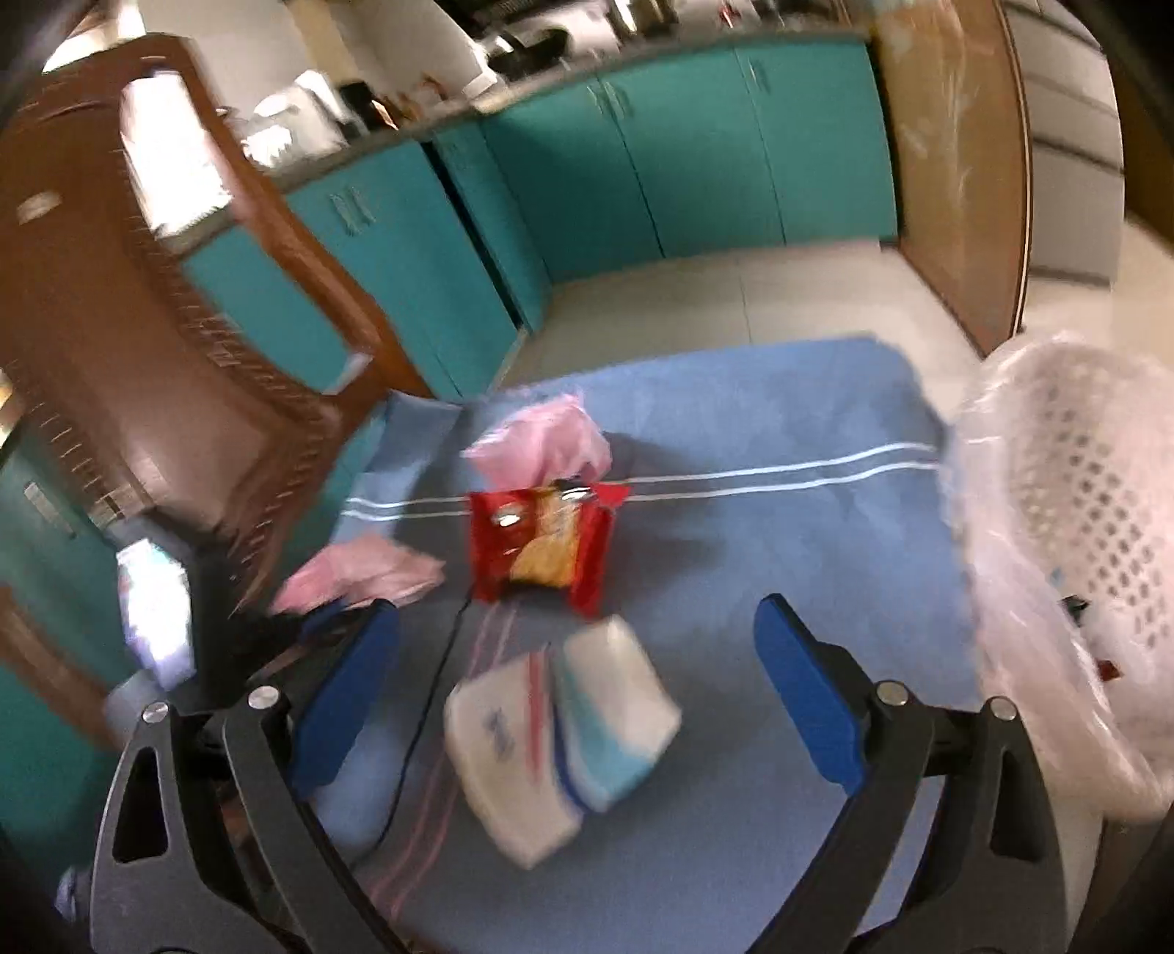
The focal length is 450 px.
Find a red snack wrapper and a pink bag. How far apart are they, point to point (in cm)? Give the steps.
Red snack wrapper: pixel (536, 534), depth ≈ 23.4 cm
Pink bag: pixel (548, 442), depth ≈ 23.9 cm
Difference in the image plane ≈ 4.9 cm
Depth difference = 23.9 - 23.4 = 0.5 cm
Distance = sqrt(difference in the image plane^2 + depth difference^2) = sqrt(4.9^2 + 0.5^2) = 4.9 cm
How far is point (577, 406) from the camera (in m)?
0.25
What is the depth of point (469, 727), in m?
0.16
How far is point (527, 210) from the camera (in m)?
1.33
